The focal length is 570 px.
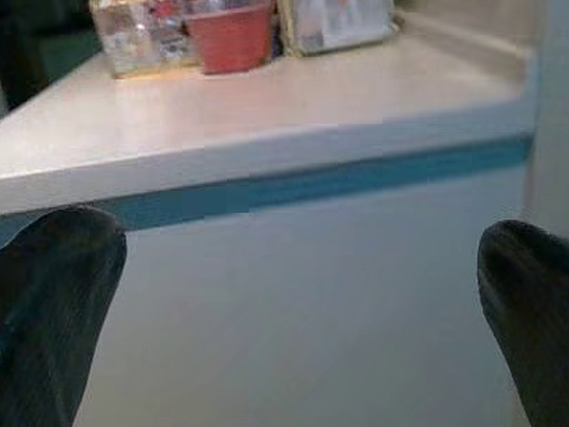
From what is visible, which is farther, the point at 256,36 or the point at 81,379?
the point at 256,36

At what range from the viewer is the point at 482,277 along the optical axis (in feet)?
0.35

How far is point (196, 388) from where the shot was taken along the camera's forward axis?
60.1 cm

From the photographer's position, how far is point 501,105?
47.3cm

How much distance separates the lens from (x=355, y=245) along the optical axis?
0.54 m

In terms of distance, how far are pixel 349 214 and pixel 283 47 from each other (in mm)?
387

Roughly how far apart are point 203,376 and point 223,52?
0.41 meters

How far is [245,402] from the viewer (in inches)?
24.17

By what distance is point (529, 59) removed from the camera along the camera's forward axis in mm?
460

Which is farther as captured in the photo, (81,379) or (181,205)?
(181,205)

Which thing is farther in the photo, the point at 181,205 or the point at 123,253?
the point at 181,205

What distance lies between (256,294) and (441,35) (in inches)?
14.22

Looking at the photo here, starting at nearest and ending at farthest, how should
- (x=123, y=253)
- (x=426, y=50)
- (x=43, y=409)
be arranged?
(x=43, y=409)
(x=123, y=253)
(x=426, y=50)

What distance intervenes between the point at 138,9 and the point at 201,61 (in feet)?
0.49

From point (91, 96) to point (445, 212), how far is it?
0.51 m

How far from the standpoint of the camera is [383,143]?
1.573 ft

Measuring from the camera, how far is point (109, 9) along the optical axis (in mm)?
817

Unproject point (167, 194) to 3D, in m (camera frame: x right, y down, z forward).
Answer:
(-0.105, -0.017, 0.498)

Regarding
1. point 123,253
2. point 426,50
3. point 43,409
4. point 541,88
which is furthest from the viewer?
point 426,50

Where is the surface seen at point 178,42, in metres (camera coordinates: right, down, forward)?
(-0.163, -0.263, 0.850)

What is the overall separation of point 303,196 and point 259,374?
0.21 m

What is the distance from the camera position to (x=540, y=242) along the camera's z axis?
90mm

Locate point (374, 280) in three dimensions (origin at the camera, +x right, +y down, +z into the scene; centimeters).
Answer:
(8.6, 6.4, 55.3)
